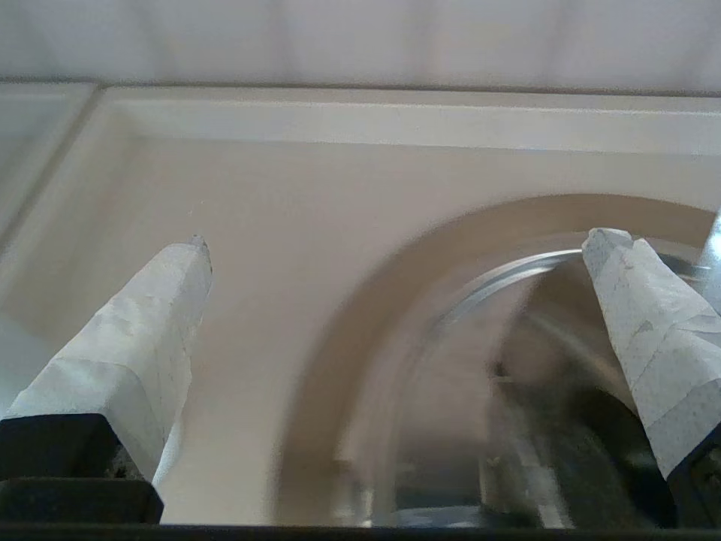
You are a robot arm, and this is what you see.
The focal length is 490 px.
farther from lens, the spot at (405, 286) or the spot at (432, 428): the spot at (405, 286)
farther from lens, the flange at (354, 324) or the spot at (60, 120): the spot at (60, 120)
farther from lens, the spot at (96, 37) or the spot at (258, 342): the spot at (96, 37)
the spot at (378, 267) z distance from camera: 9.8 inches
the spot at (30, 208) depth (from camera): 10.8 inches
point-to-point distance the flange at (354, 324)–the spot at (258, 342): 1.8 inches
